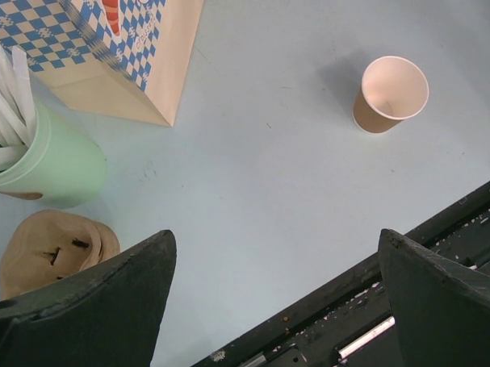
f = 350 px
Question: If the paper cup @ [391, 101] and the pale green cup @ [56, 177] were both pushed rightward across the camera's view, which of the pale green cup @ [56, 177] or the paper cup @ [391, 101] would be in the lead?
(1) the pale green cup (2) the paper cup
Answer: (2)

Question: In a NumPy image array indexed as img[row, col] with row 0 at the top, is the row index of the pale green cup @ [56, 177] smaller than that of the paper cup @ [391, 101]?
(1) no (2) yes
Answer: (1)

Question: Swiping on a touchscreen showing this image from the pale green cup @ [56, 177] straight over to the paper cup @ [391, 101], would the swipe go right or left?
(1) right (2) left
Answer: (1)

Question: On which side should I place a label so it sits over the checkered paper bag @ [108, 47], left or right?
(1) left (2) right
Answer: (1)

